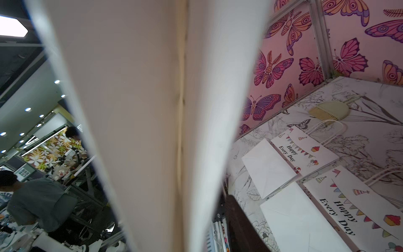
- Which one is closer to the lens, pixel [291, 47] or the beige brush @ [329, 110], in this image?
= beige brush @ [329, 110]
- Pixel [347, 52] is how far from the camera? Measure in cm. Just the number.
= 61.8
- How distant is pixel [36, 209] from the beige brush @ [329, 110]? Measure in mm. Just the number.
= 2972
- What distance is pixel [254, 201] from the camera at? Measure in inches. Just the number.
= 20.0
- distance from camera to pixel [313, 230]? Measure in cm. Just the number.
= 37.1
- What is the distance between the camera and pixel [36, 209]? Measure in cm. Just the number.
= 173.7
